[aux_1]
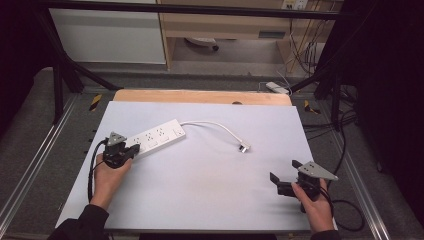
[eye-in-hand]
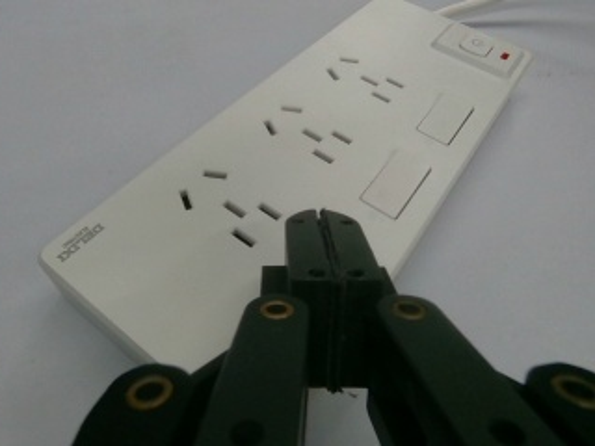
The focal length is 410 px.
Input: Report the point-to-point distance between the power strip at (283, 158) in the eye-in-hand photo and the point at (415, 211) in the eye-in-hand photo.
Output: 4.8 centimetres
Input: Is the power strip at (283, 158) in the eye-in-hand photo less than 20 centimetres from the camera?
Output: yes
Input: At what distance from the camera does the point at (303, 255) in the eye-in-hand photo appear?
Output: 8.6 centimetres
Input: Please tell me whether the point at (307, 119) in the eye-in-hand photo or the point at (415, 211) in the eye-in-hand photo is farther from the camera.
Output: the point at (307, 119) in the eye-in-hand photo
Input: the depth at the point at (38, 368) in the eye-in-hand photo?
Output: 11.6 centimetres
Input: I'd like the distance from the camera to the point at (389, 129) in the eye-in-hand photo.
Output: 15.7 centimetres
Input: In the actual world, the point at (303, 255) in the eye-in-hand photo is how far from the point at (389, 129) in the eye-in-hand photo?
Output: 9.0 centimetres
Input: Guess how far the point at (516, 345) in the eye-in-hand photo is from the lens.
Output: 13.9 centimetres
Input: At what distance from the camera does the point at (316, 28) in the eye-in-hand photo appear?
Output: 23.9 centimetres
